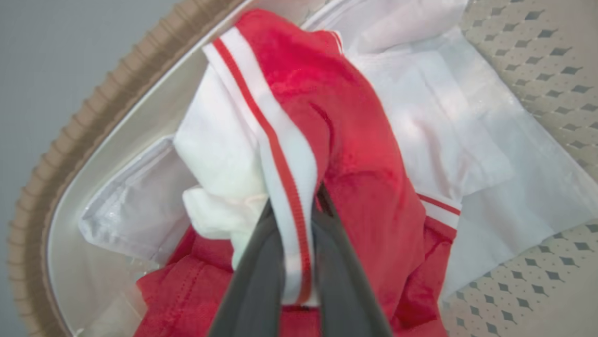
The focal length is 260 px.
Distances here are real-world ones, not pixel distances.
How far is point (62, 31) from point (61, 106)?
7.2 cm

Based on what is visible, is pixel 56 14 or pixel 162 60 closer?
pixel 162 60

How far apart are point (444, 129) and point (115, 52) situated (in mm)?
296

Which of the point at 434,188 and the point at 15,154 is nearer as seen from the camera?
the point at 434,188

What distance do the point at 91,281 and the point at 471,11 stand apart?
27.1 cm

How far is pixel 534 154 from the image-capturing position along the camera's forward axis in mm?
177

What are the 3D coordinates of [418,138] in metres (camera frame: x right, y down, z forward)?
(0.088, -0.022, 0.189)

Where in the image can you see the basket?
(57,159)

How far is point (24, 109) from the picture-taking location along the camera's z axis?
238mm

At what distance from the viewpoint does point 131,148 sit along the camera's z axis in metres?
0.109

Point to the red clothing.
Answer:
(359, 143)

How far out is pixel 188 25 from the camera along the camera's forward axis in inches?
3.82

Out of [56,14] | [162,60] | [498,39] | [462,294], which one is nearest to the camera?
[162,60]

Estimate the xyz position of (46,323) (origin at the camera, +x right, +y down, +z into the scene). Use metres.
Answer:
(-0.098, 0.060, 0.090)

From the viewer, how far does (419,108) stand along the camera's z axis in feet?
0.611

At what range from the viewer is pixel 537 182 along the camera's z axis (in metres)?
0.177

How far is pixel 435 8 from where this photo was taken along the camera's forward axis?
16.2cm

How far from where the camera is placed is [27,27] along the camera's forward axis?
0.225 metres

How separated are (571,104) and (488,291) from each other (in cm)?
13.8
